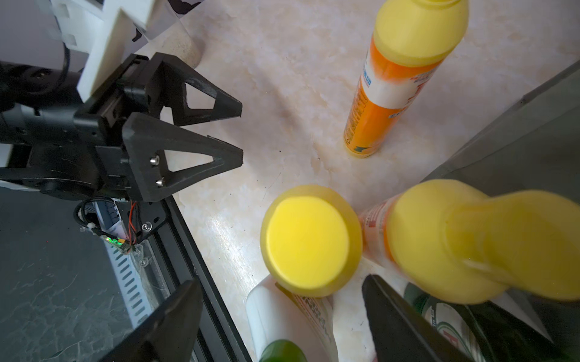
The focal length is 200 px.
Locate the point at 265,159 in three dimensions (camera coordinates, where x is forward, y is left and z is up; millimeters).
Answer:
(336, 29, 23)

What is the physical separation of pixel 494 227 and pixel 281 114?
318 millimetres

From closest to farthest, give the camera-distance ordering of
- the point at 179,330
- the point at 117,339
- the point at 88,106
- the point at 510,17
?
the point at 179,330 < the point at 88,106 < the point at 117,339 < the point at 510,17

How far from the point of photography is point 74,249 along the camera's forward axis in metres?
0.351

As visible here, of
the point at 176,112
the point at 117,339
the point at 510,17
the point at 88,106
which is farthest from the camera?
the point at 510,17

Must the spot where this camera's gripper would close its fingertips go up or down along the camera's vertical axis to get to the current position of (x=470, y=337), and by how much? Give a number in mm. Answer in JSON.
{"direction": "down", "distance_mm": 65}

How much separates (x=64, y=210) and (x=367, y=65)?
537 mm

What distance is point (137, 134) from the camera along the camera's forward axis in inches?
5.03

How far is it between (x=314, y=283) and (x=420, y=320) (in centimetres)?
4.0

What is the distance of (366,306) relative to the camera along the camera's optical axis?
89 mm

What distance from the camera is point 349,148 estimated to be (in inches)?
11.58

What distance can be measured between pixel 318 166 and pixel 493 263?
0.258m

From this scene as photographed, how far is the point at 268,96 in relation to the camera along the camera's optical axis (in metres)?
0.365

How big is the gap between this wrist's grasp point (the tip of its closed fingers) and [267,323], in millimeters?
58

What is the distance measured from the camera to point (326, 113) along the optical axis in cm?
33.8

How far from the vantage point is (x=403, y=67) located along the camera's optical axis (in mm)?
136

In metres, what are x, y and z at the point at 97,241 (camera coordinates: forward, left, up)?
(0.347, 0.317, -0.108)

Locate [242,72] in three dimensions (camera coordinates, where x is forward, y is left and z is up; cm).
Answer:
(38.8, 7.7, 18.2)

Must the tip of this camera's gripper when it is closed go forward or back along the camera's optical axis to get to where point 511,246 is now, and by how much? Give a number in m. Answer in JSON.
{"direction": "back", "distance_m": 0.039}

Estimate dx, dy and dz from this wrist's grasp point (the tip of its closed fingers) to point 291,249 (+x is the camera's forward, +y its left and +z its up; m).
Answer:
(0.001, -0.003, 0.017)

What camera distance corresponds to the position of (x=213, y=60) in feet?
1.337

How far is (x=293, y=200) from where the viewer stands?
0.101 metres

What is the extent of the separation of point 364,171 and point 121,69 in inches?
11.76

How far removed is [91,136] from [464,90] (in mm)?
452

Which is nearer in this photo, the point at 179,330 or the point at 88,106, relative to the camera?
the point at 179,330

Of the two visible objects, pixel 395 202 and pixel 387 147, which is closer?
pixel 395 202

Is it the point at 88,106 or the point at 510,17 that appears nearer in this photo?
the point at 88,106
